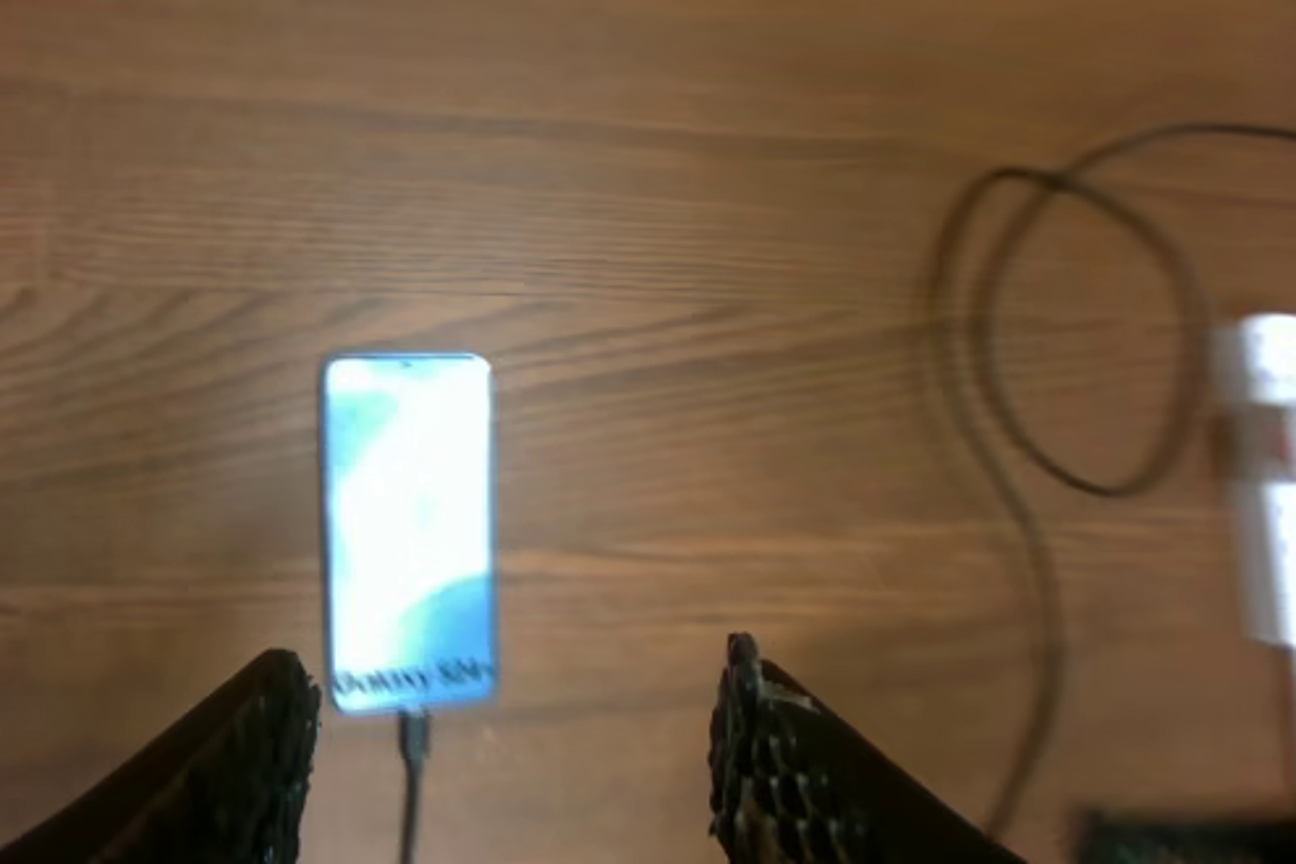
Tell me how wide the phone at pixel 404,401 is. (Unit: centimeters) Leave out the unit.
8
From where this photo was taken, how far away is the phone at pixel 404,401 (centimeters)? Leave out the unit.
39
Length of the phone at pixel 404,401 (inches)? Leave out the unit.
6
